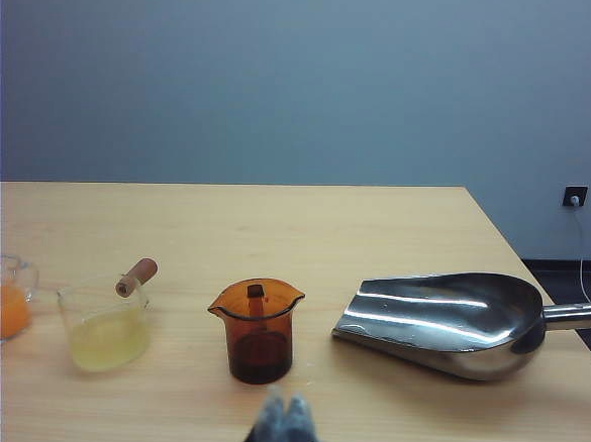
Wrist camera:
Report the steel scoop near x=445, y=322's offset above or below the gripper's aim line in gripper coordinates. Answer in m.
0.187 metres down
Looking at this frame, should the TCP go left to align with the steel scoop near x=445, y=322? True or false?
false
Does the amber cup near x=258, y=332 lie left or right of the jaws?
left
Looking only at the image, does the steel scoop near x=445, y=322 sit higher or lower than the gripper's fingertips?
higher
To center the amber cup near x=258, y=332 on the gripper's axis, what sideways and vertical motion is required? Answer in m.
0.045 metres left, 0.153 metres down
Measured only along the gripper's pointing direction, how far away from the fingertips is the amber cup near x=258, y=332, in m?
0.178 metres
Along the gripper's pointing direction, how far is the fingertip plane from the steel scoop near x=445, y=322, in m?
0.227 metres
